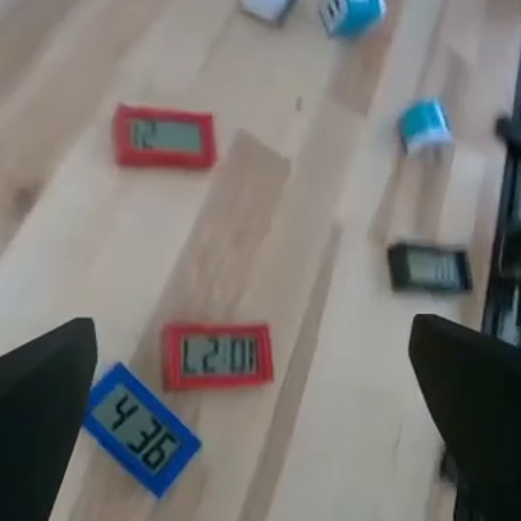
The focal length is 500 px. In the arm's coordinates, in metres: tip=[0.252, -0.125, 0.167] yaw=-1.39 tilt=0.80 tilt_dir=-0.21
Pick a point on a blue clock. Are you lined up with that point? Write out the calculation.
Blue clock: pixel (136, 433)
Going straight down, the gripper lands at: (117, 400)
Gap right in the picture ~ 0.011 m
Gap up in the picture ~ -0.016 m
Picture right, in the arm's axes = (cos(yaw), sin(yaw)) = (cos(-1.39), sin(-1.39)) = (0.180, -0.984)
Picture up, in the arm's axes = (-sin(yaw), cos(yaw)) = (0.984, 0.180)
Move = gap right * picture right + gap up * picture up = 0.011 * (0.180, -0.984) + (-0.016) * (0.984, 0.180) = (-0.014, -0.014) m
Target = tip + move = (0.252, -0.125) + (-0.014, -0.014) = (0.238, -0.139) m
Distance to move = sqrt((-0.014)**2 + (-0.014)**2) = 0.01980 m
Lined up (within 0.02 m)? 0.01980 < 0.02, so yes
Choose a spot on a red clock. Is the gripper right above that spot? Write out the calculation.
Red clock: pixel (218, 355)
Going straight down, the gripper lands at: (117, 400)
Gap right in the picture ~ 0.057 m
Gap up in the picture ~ 0.026 m
Picture right, in the arm's axes = (cos(yaw), sin(yaw)) = (cos(-1.39), sin(-1.39)) = (0.180, -0.984)
Picture up, in the arm's axes = (-sin(yaw), cos(yaw)) = (0.984, 0.180)
Move = gap right * picture right + gap up * picture up = 0.057 * (0.180, -0.984) + 0.026 * (0.984, 0.180) = (0.036, -0.051) m
Target = tip + move = (0.252, -0.125) + (0.036, -0.051) = (0.288, -0.176) m
Distance to move = sqrt(0.036**2 + (-0.051)**2) = 0.062 m
Lined up (within 0.02 m)? 0.062 >= 0.02, so no
